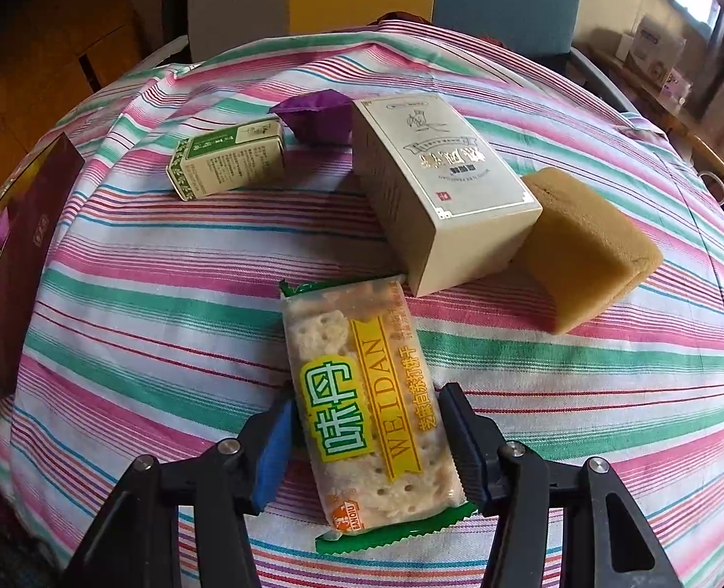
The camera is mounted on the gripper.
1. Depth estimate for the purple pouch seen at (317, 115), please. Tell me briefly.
Its depth is about 15.3 cm.
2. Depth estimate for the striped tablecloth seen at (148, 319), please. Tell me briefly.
Its depth is about 13.3 cm.
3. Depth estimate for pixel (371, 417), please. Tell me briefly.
Its depth is about 9.7 cm.
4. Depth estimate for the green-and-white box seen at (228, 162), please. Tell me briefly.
Its depth is about 15.6 cm.
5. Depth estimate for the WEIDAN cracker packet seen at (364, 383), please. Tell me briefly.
Its depth is about 10.2 cm.
